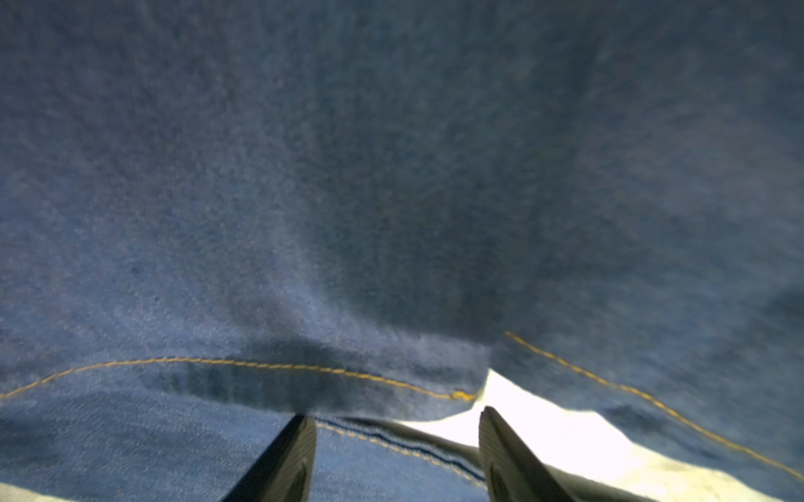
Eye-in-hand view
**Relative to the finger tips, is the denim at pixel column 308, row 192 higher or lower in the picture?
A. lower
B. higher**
B

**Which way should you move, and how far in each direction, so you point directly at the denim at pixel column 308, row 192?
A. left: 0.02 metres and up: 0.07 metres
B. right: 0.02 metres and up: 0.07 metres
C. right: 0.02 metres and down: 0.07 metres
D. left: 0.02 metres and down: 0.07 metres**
A

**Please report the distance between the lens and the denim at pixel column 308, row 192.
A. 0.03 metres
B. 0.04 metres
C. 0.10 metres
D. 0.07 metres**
D

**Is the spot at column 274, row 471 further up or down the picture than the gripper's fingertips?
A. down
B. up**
A

